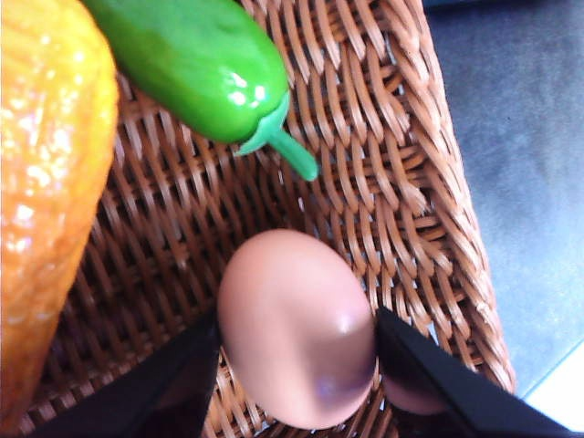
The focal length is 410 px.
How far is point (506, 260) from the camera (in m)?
0.233
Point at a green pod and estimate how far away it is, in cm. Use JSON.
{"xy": [199, 55], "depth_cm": 9.6}
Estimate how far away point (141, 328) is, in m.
0.125
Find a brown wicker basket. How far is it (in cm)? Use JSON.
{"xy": [388, 203], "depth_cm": 12.3}
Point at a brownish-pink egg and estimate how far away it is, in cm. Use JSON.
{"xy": [295, 312], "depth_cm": 10.2}
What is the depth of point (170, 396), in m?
0.084
